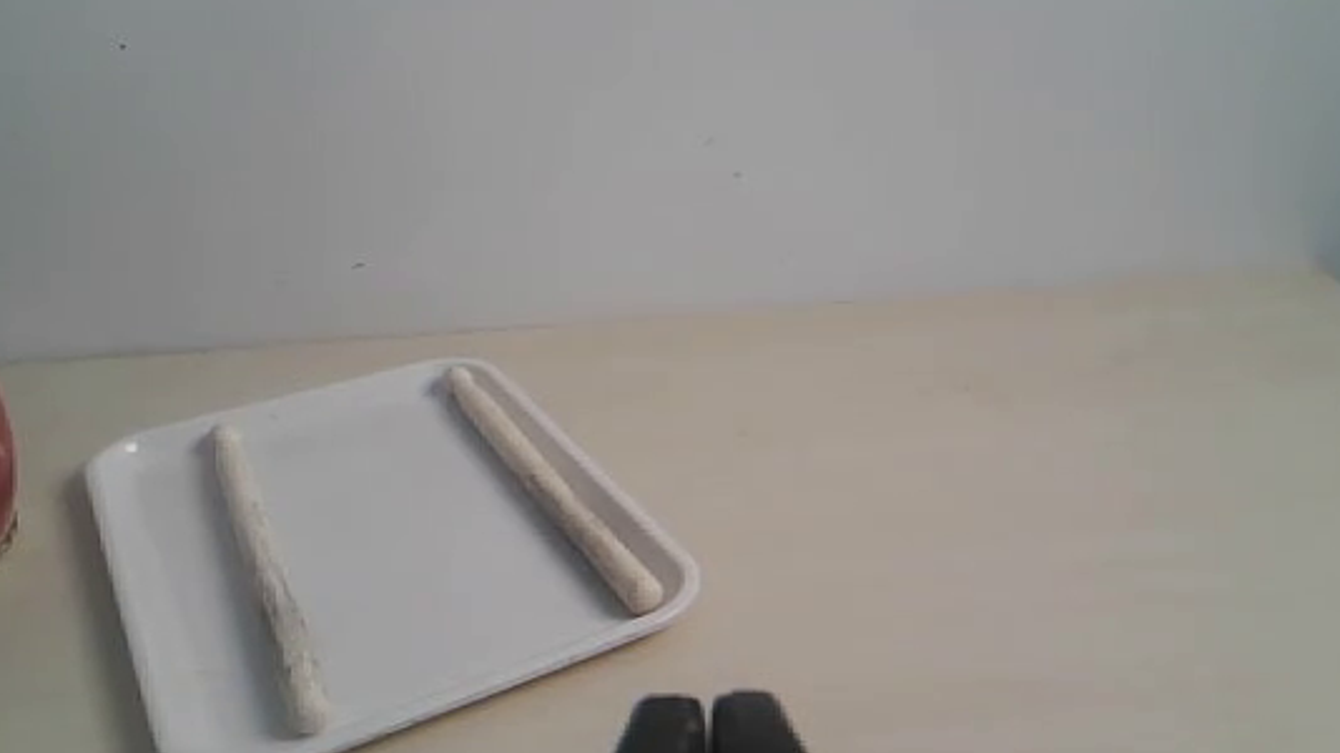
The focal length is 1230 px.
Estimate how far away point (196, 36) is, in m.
0.62
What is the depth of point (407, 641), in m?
0.46
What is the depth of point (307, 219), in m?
0.67
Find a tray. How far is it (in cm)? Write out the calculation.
Location: (392, 545)
Edge pixels: (121, 630), (616, 487)
Span in the image = √((616 - 121)² + (630 - 487)²) = 515 px
True span ≈ 19.9 cm
Depth = focal length · true span / span in the image = 1230 · 19.9 / 515 = 47.5 cm
